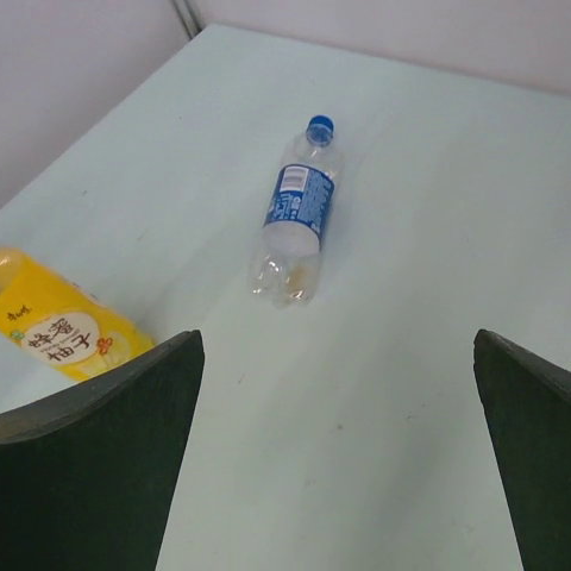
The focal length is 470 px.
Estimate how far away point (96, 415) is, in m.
0.09
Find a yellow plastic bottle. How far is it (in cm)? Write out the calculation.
Position in the image: (32, 306)
Edges: (16, 343), (60, 276)
Apparent size = √((60 - 16)² + (343 - 276)²) = 80 px
Real size ≈ 5.6 cm
Depth = focal length × real size / apparent size = 470 × 5.6 / 80 = 32.9 cm
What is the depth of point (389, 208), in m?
0.50
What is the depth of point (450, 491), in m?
0.35
